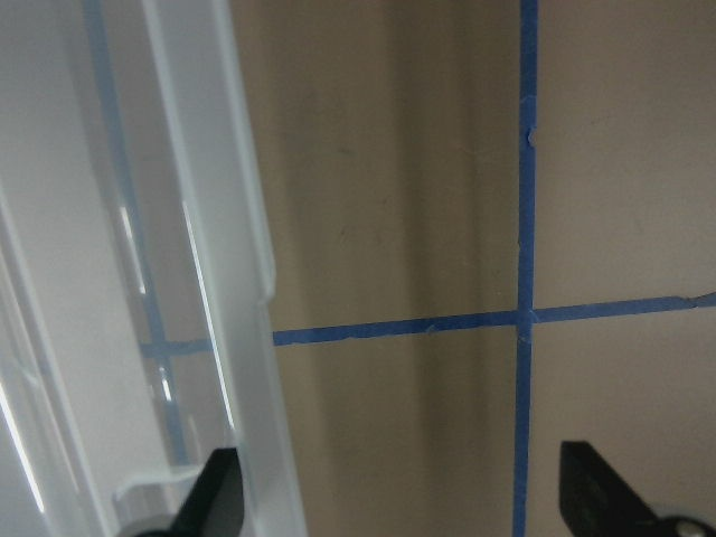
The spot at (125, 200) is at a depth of 30.5 cm.
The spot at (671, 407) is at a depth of 36.9 cm.
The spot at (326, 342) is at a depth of 33.9 cm.
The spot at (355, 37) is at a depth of 28.7 cm.
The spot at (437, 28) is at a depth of 28.8 cm.
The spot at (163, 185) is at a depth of 30.4 cm.
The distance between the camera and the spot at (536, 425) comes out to 36.7 cm.
